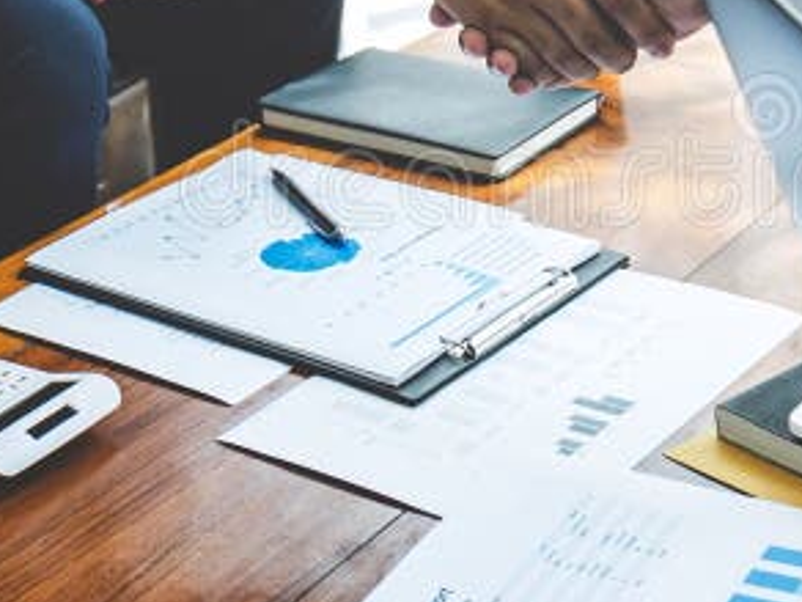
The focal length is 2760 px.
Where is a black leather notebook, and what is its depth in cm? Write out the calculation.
Pixel: (427, 114)
Edges: (262, 100), (591, 119)
Span in the image = √((591 - 262)² + (119 - 100)²) = 330 px
Real span ≈ 19.4 cm
Distance from the camera = focal length · real span / span in the image = 2760 · 19.4 / 330 = 162.3 cm
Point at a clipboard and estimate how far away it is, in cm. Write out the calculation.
Pixel: (451, 339)
Edges: (28, 279), (622, 262)
Span in the image = √((622 - 28)² + (279 - 262)²) = 594 px
Real span ≈ 28.9 cm
Distance from the camera = focal length · real span / span in the image = 2760 · 28.9 / 594 = 134.3 cm
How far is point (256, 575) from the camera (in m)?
1.164
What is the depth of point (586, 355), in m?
1.332
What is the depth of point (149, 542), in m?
1.188
